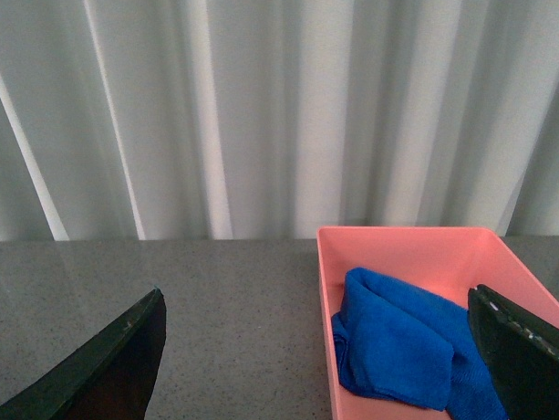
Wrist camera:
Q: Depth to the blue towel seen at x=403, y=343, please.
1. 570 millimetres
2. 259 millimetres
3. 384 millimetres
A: 3.
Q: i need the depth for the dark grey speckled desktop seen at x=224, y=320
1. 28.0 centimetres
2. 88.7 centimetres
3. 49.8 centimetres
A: 3.
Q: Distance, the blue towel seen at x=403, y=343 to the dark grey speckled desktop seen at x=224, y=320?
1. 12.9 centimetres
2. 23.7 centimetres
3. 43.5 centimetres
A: 2.
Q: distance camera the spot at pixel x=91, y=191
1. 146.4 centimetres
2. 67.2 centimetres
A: 2.
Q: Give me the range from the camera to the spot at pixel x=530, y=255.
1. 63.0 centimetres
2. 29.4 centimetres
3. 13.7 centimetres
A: 1.
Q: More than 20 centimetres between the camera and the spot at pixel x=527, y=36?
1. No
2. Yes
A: 2.
